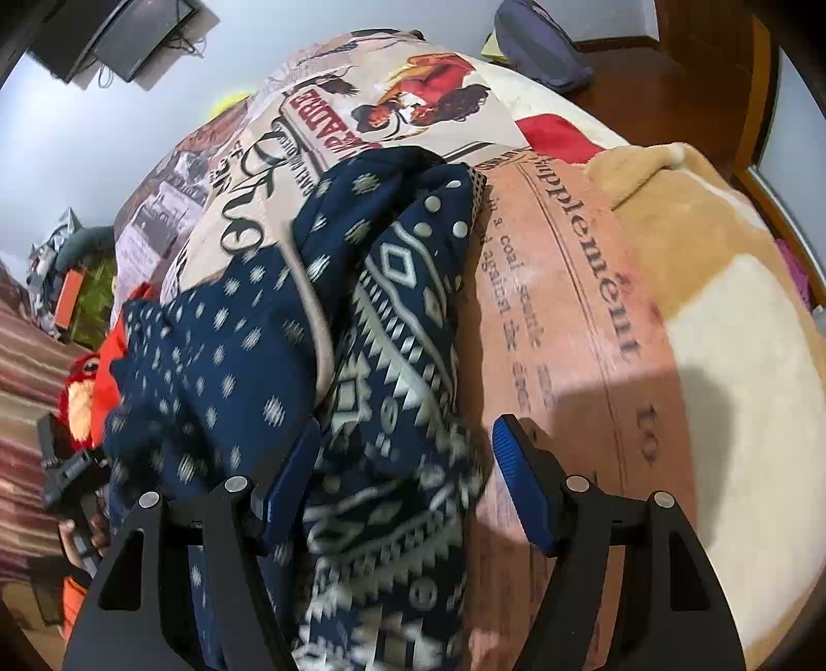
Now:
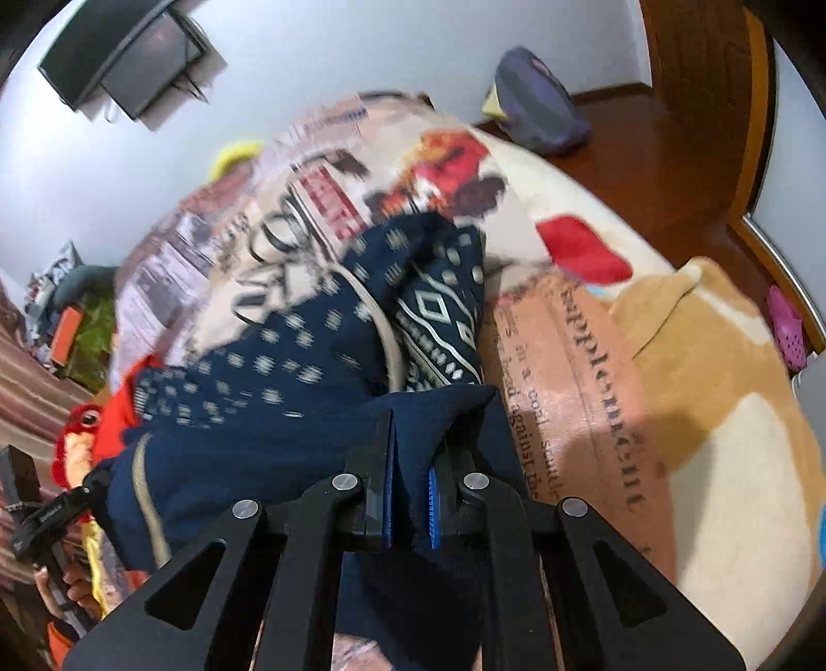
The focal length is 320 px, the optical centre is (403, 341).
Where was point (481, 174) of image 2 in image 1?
[465, 84]
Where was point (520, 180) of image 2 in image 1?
[502, 88]
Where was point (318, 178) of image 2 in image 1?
[308, 99]
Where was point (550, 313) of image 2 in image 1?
[522, 173]
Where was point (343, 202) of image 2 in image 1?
[332, 117]
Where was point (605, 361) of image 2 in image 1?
[580, 208]
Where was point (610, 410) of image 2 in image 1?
[590, 252]
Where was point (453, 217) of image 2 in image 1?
[435, 123]
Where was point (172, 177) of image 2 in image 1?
[169, 131]
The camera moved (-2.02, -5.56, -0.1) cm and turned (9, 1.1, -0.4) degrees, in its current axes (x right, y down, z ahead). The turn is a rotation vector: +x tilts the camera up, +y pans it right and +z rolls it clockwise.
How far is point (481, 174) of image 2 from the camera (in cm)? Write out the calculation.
In image 1: (465, 84)
Lens distortion: too large to triangulate
Depth by eye ≈ 30.6 cm
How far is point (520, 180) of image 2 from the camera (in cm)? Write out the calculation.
In image 1: (502, 88)
Lens distortion: too large to triangulate
Depth by eye ≈ 28.8 cm
